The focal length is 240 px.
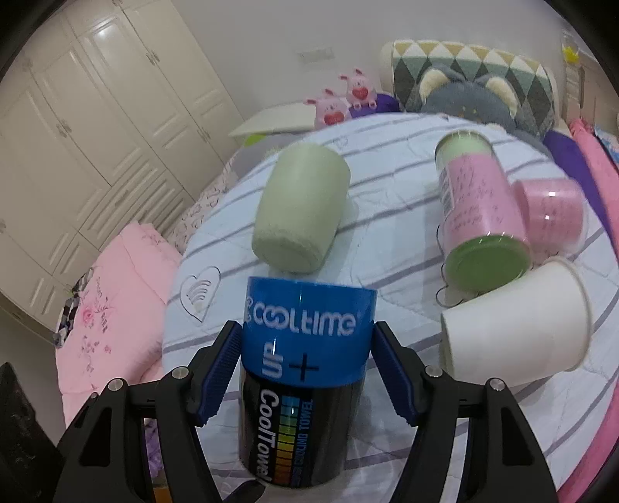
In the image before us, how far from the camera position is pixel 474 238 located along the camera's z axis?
11.4 cm

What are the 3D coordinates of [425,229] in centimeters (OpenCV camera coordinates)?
(11.0, -3.2, 19.7)

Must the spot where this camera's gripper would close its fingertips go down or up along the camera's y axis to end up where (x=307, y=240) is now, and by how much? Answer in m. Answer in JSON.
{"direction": "up", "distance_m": 0.054}

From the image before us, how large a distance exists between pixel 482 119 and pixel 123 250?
1511 mm

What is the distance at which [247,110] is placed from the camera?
1.633 m

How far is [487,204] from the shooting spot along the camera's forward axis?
0.378 ft

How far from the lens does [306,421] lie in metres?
0.085

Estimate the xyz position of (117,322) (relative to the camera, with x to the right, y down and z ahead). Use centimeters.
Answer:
(-62.8, 19.2, 59.9)

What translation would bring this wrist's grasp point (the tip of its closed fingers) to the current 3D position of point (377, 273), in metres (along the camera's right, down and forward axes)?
(0.059, -0.029, 0.063)

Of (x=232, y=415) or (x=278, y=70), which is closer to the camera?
(x=232, y=415)

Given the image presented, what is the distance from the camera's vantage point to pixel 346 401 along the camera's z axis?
0.094m

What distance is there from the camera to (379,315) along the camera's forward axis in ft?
0.563

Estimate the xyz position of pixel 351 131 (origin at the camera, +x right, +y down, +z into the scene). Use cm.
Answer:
(7.5, -21.8, 34.3)

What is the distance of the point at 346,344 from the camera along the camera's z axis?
0.093 metres

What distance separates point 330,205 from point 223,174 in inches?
57.50

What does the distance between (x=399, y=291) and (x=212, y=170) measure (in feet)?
6.441

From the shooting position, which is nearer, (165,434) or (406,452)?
(165,434)

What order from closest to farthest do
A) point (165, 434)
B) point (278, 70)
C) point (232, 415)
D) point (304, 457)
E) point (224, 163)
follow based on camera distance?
point (165, 434)
point (304, 457)
point (232, 415)
point (278, 70)
point (224, 163)

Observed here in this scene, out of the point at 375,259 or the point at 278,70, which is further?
the point at 278,70

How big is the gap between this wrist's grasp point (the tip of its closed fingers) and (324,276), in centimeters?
8.4

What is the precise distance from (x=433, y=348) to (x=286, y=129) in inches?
49.24

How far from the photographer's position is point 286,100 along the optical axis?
1365 mm

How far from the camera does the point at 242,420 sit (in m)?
0.098

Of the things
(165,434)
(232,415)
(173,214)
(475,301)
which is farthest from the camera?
(173,214)

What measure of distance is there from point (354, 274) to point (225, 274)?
14.0cm

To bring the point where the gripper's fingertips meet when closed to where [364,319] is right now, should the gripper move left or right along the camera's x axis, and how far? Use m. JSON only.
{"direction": "right", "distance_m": 0.024}
